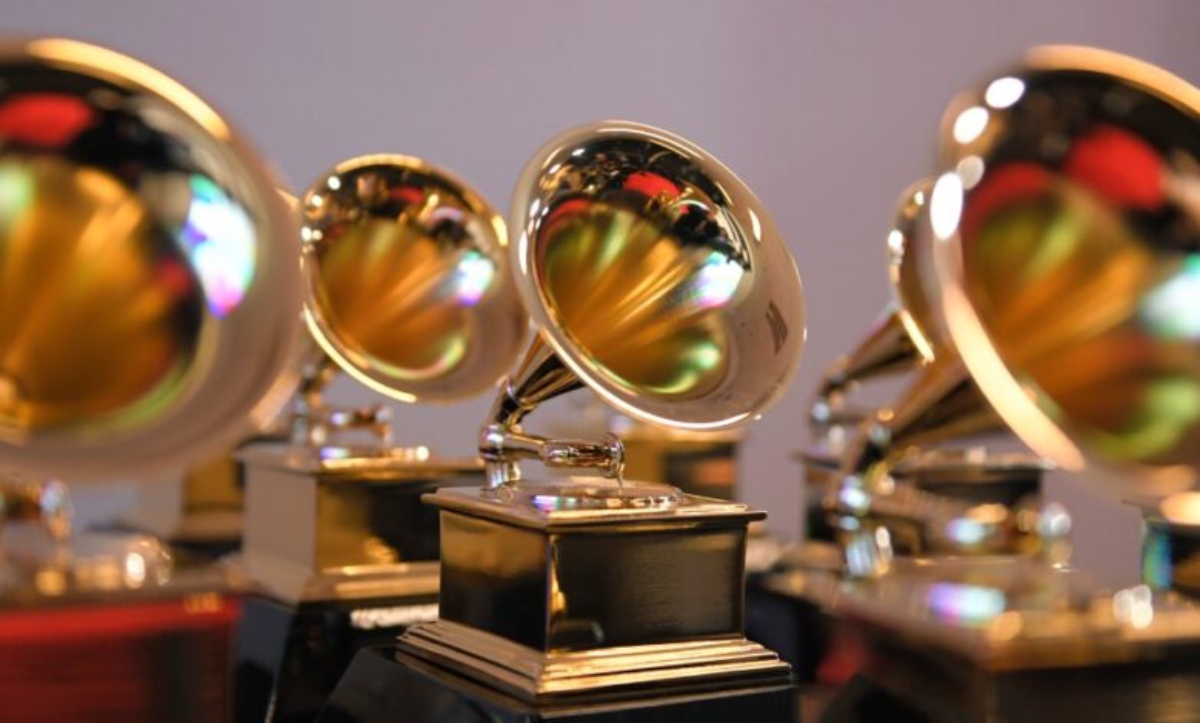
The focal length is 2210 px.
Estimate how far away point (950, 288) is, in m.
0.732
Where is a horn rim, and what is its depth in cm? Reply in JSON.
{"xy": [562, 337], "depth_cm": 78.4}
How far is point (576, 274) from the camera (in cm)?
85.8
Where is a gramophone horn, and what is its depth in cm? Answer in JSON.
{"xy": [1059, 274], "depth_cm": 80.7}
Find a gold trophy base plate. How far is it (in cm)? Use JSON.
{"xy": [596, 663], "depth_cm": 77.5}
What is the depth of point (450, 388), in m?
0.960
